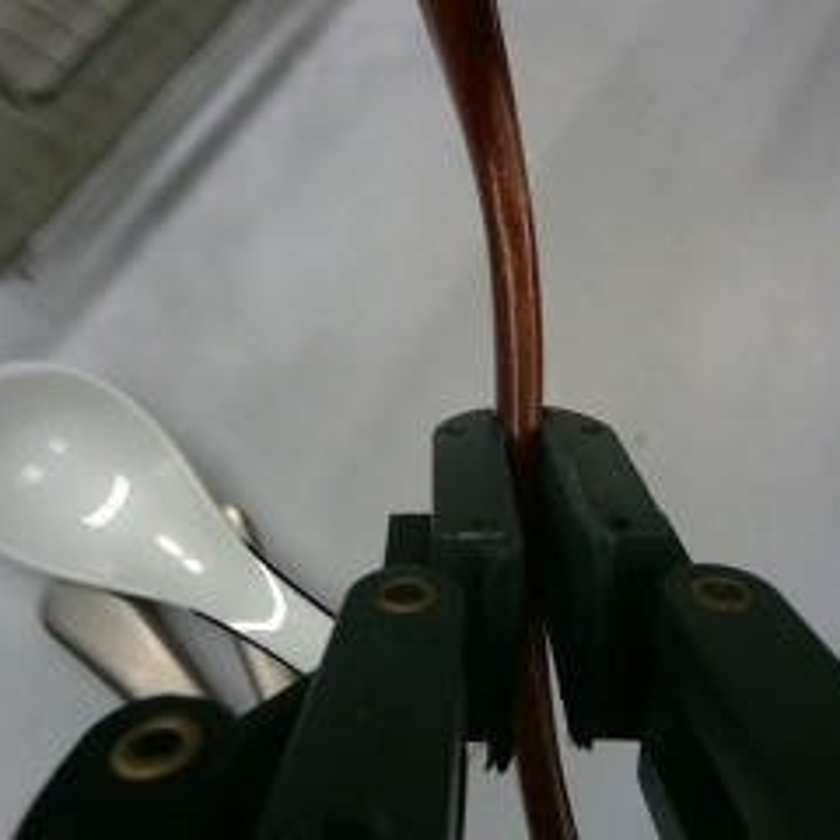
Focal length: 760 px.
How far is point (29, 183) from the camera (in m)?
0.181
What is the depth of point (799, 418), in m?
0.197
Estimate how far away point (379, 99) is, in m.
0.214
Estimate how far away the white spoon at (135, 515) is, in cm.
16.5
